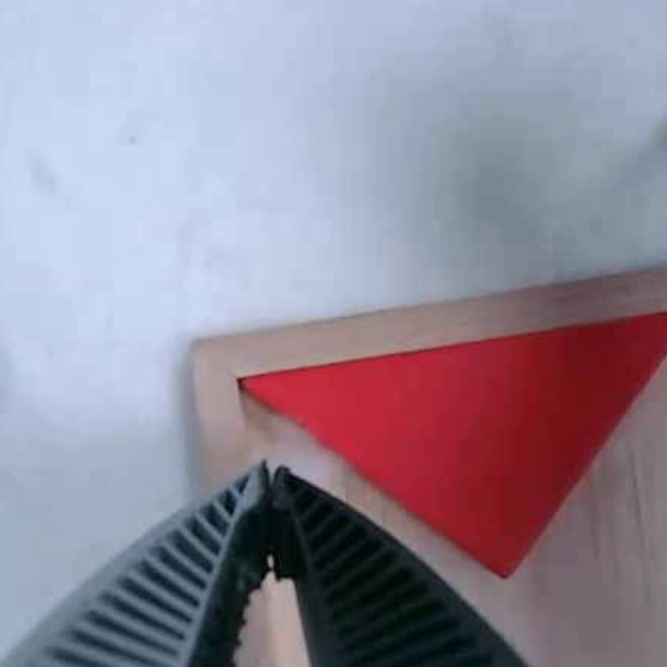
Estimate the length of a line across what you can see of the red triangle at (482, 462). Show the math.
Physical size ≈ 4.9 cm
Edge pixels: (464, 343), (501, 576)
Size in pixels = √((501 − 464)² + (576 − 343)²) = 236 px
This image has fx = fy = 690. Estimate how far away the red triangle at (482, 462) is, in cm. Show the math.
Distance from the camera = focal length × physical size / size in pixels = 690 × 4.9 / 236 = 14.3 cm
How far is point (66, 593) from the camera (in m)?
0.152
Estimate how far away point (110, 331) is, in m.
0.158
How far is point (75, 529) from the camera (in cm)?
15.3
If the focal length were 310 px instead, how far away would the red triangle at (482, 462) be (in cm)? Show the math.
Distance from the camera = focal length × physical size / size in pixels = 310 × 4.9 / 236 = 6.4 cm
